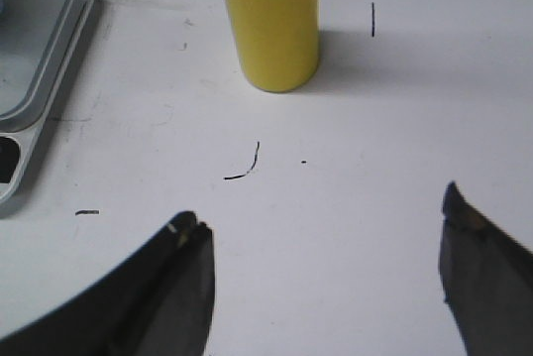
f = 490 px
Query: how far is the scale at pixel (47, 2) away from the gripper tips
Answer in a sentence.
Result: The gap between the jaw tips and the scale is about 35 cm.
